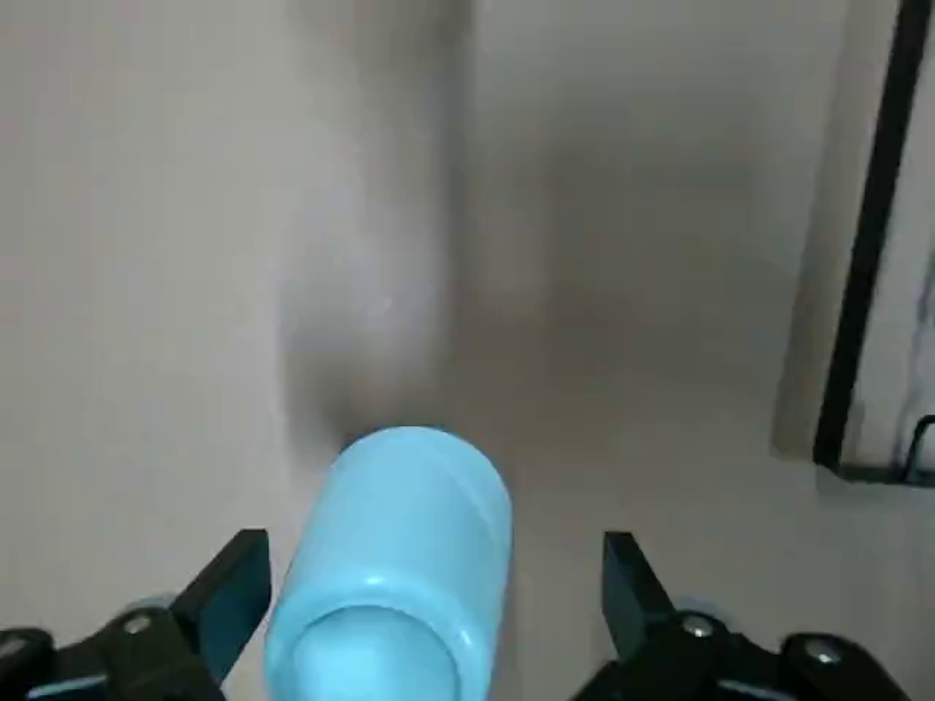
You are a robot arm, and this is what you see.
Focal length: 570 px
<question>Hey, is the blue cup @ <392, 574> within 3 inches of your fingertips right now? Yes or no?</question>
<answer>yes</answer>
